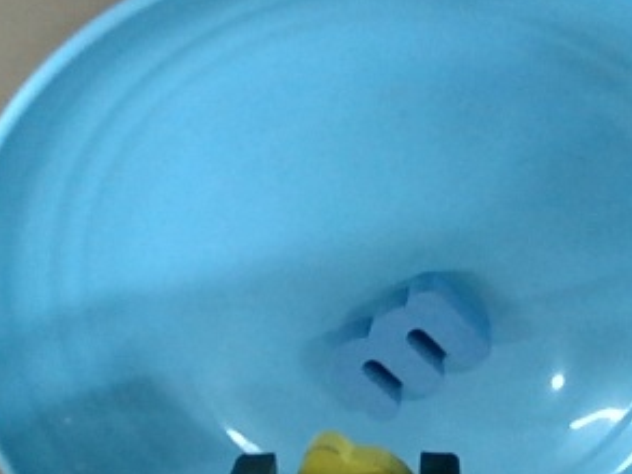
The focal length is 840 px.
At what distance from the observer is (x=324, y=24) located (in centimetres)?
16.0

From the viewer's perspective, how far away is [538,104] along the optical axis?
16.4 centimetres

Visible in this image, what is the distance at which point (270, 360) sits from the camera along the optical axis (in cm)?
20.5

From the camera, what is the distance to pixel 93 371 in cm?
20.7

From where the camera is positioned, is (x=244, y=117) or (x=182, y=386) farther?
(x=182, y=386)

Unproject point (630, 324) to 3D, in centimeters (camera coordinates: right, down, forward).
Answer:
(7.1, 2.0, 18.5)

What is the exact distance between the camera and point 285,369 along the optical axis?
20.6 cm

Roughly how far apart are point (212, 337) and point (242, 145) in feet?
0.168

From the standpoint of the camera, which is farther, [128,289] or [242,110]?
[128,289]

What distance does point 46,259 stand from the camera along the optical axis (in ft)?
0.624

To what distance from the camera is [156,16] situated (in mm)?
151

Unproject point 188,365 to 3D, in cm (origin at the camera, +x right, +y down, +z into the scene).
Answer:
(-3.0, 3.1, 20.9)

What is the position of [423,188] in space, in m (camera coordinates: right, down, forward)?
(0.023, -0.010, 0.177)

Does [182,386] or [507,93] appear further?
[182,386]

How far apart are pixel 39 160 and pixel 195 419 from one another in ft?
0.257

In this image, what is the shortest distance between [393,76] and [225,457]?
11.0 centimetres

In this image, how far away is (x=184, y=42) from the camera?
0.162m

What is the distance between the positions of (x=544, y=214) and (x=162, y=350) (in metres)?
0.096

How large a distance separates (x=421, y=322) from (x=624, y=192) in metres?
0.052

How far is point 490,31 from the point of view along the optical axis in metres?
0.156

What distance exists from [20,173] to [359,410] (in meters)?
0.096
